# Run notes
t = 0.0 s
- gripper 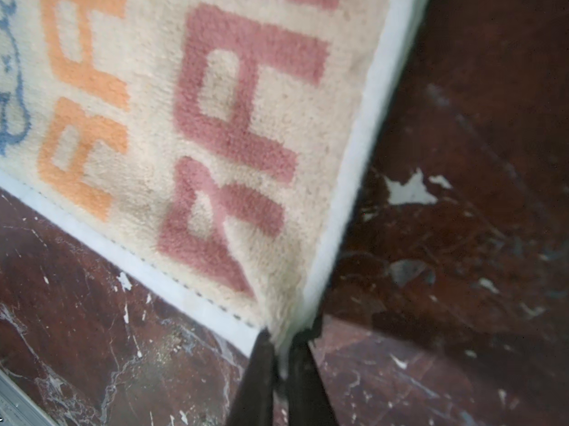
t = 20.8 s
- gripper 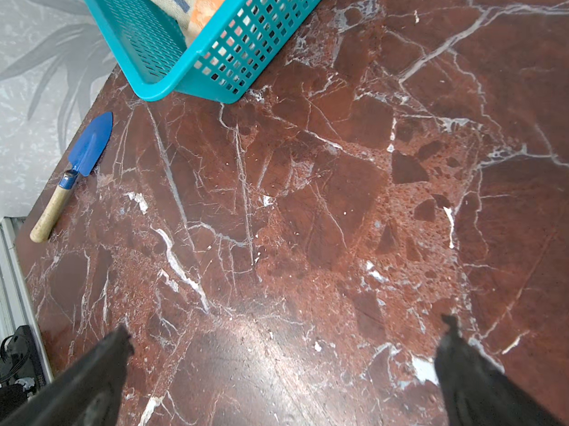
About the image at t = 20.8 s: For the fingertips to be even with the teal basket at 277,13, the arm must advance 25 cm.
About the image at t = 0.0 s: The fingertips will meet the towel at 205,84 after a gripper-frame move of 2 cm to the left, 7 cm up and 3 cm forward.
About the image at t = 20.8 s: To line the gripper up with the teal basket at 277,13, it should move 0 cm to the right and 8 cm up.
